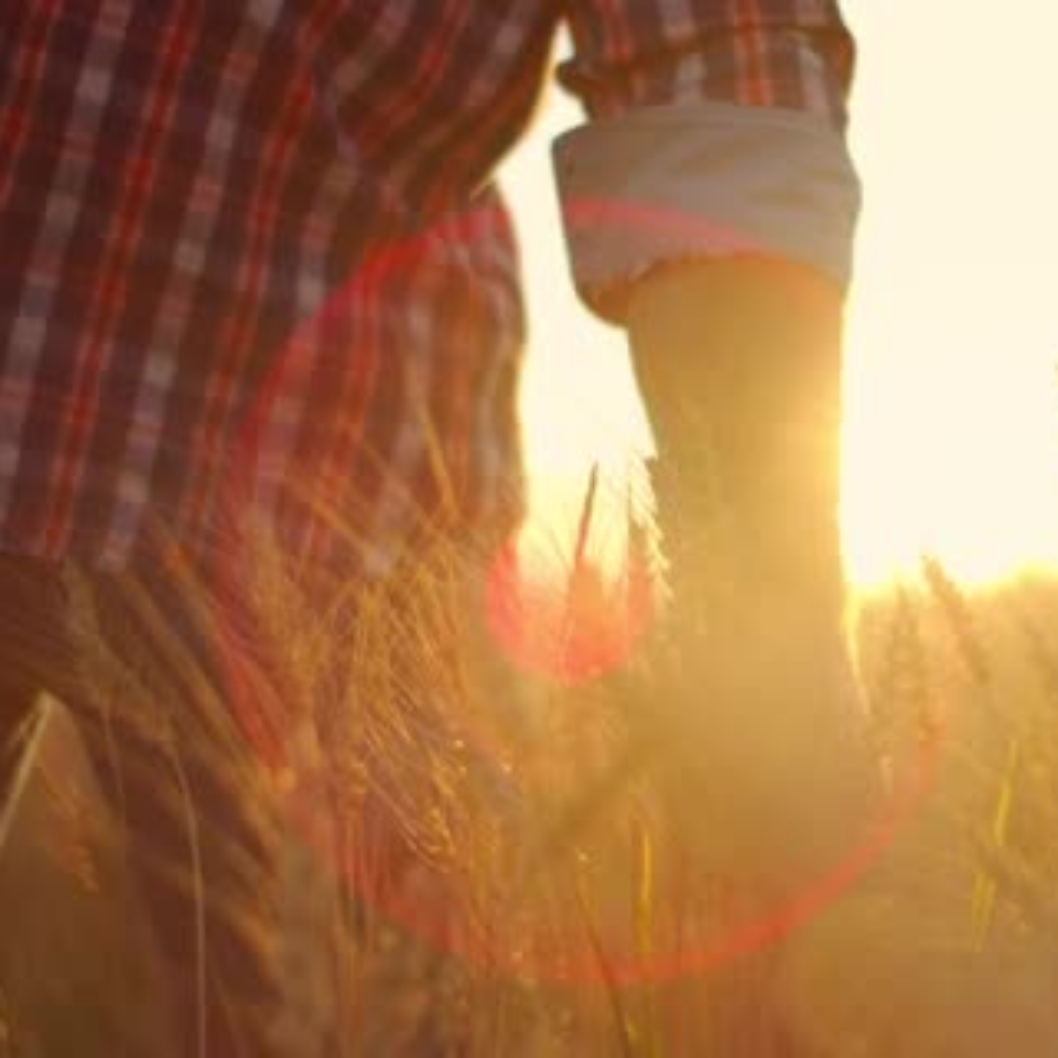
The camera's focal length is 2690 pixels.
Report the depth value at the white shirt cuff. around 45.9 inches
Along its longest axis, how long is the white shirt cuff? around 5.1 inches
